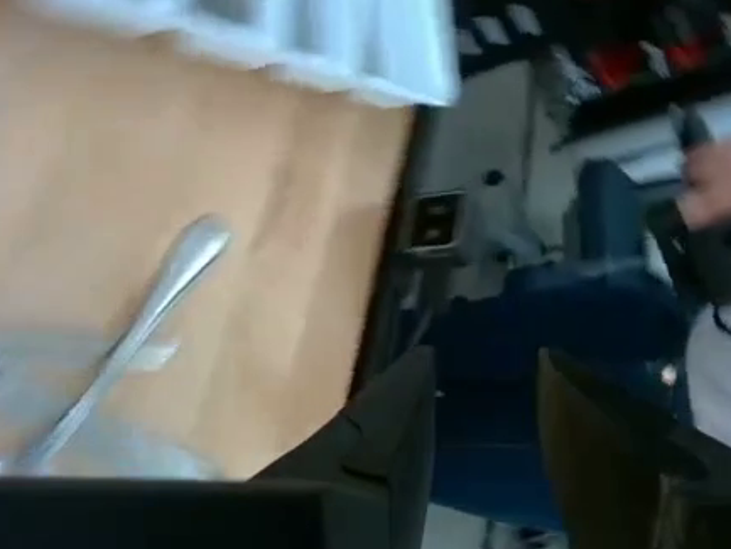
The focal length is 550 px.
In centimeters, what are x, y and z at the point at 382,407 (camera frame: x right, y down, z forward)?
(0.2, 1.8, 7.6)

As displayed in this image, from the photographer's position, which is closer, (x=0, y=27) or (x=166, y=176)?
(x=0, y=27)

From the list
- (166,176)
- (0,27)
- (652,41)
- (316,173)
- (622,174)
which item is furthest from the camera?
(622,174)

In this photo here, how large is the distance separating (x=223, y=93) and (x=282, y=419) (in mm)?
170

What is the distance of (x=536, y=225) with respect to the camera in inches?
96.00

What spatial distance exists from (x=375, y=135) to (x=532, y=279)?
3.212 feet

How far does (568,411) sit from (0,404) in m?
0.194

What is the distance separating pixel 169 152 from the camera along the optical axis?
258 millimetres

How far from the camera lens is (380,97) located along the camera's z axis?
1.087 ft

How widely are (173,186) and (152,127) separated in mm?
27

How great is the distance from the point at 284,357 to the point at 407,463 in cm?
23.3

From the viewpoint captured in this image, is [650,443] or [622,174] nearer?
[650,443]

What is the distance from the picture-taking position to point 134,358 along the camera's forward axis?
9.21 inches

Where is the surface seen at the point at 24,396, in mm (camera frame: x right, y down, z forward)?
(-119, 43, 202)

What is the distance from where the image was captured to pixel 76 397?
215mm

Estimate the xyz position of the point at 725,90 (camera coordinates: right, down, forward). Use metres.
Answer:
(1.595, -0.819, 2.265)

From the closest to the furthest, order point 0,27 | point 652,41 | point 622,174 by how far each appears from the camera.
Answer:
point 0,27
point 652,41
point 622,174

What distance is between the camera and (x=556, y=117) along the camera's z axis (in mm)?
2785

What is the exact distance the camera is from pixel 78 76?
231 millimetres

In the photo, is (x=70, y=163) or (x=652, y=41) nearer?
(x=70, y=163)

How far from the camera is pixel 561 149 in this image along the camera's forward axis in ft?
9.078

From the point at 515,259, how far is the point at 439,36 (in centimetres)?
190.0

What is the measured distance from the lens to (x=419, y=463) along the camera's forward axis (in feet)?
0.251
